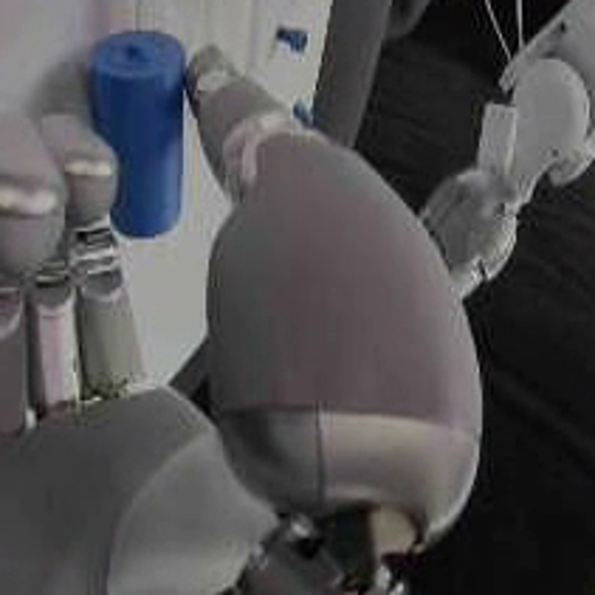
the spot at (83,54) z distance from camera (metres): 0.11
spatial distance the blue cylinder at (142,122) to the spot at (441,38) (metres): 3.59
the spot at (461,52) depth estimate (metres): 2.93
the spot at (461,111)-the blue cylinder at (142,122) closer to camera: blue cylinder at (142,122)
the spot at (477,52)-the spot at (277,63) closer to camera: spot at (277,63)
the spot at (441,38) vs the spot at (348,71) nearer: spot at (348,71)
